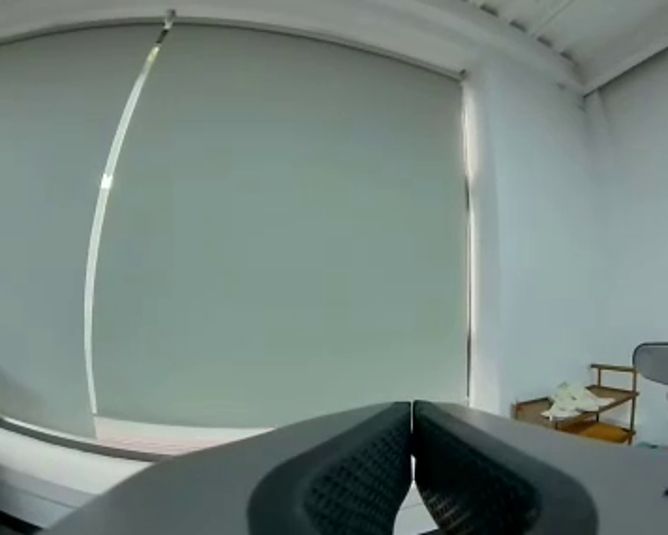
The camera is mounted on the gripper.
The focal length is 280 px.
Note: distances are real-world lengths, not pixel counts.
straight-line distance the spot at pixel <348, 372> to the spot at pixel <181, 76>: 6 ft.
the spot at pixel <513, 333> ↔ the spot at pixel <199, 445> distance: 6 ft.
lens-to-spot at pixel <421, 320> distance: 5 ft.
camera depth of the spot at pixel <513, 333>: 4 ft.
